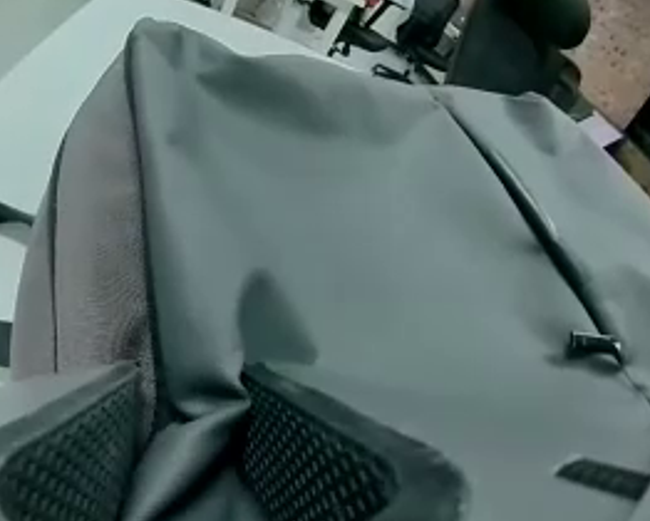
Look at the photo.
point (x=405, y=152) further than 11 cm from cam yes
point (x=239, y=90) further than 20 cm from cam no
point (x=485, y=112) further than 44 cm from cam no
